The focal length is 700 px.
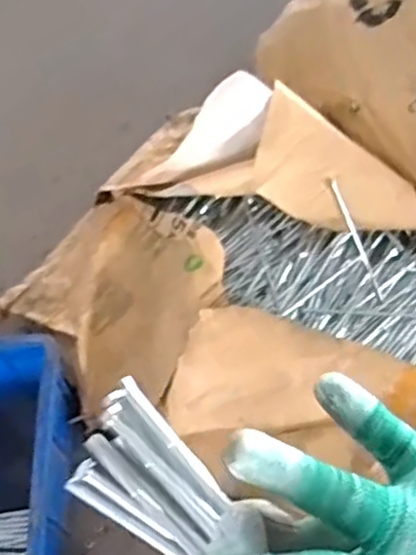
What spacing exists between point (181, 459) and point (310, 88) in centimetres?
79.9

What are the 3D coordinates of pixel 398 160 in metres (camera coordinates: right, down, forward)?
(0.252, -0.152, 0.924)

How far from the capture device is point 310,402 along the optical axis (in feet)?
2.625

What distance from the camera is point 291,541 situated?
10.98 inches

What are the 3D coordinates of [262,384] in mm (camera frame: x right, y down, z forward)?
(64, 126, 804)

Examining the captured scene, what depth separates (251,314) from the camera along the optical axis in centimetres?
82.8

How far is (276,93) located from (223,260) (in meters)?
0.214

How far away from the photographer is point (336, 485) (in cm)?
25.0

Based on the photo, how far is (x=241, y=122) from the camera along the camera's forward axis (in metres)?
0.879

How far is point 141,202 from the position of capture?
3.143ft

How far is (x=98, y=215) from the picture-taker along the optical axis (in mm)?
978

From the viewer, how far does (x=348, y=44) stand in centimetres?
96.9

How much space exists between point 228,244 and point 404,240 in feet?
0.783

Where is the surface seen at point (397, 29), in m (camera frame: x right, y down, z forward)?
(0.248, -0.319, 0.938)

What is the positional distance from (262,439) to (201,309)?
0.594 metres

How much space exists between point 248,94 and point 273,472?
2.290ft

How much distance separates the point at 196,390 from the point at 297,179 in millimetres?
290

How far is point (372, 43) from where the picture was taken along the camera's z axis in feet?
3.118
